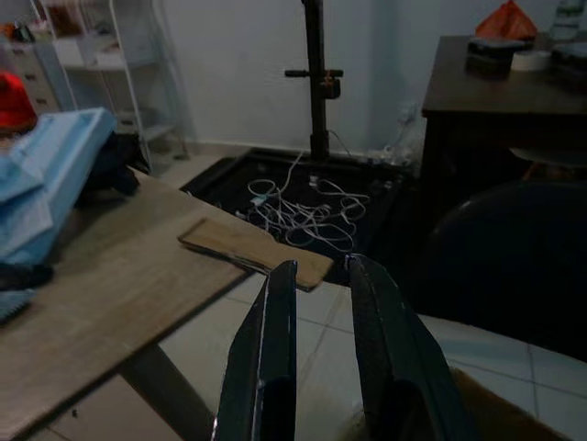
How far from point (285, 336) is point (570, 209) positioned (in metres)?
0.400

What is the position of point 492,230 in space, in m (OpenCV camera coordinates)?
(0.214, 0.010, 0.399)

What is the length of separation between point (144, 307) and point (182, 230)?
0.336 ft

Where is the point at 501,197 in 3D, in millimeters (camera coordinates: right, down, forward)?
(223, -25, 397)

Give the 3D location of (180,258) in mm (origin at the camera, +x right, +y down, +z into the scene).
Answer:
(-100, 33, 328)

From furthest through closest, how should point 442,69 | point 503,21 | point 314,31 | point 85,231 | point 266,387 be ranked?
1. point 314,31
2. point 503,21
3. point 442,69
4. point 85,231
5. point 266,387

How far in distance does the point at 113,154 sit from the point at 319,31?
46.59 inches

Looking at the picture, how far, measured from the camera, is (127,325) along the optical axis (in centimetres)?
26.9

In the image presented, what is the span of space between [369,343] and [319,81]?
1474 mm

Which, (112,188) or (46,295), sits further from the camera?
(112,188)

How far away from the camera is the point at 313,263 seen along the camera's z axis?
0.295 m

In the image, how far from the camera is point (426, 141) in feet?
2.366

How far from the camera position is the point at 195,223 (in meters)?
0.358

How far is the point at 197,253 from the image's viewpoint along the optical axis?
1.092 ft

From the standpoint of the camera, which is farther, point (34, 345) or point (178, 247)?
point (178, 247)

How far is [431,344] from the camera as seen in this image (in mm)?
74

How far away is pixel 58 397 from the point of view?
0.226 metres

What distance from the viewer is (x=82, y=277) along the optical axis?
32.4cm

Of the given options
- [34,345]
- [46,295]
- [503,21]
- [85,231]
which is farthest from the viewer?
[503,21]

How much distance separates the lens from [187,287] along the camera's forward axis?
29.5cm

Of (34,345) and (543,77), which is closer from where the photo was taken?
(34,345)

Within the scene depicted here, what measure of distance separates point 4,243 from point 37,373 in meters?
0.148

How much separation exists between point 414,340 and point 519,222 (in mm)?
379
